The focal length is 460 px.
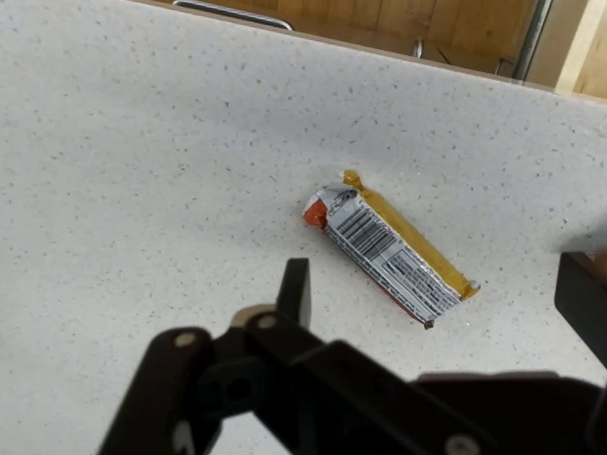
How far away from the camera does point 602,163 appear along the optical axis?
10.31 inches

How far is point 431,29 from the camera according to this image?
101.3 centimetres

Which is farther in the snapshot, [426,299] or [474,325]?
[474,325]

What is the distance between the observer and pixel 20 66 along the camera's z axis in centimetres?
31.2

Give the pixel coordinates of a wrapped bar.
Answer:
(388,251)

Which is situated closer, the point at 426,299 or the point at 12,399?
the point at 426,299

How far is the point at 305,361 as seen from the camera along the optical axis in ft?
0.306

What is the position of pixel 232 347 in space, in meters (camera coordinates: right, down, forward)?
(-0.017, 0.029, 0.114)

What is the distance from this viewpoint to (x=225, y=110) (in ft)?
0.973

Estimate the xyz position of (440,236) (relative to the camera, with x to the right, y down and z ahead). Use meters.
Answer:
(0.092, 0.006, 0.303)

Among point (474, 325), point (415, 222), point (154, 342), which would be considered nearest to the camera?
point (154, 342)

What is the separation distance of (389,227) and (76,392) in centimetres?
33.0

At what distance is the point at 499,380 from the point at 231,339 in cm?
6.3

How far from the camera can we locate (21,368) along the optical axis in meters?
0.434

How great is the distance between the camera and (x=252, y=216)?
0.325m

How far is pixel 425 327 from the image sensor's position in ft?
1.035

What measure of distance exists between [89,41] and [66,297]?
0.202m

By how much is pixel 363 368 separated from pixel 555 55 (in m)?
0.325
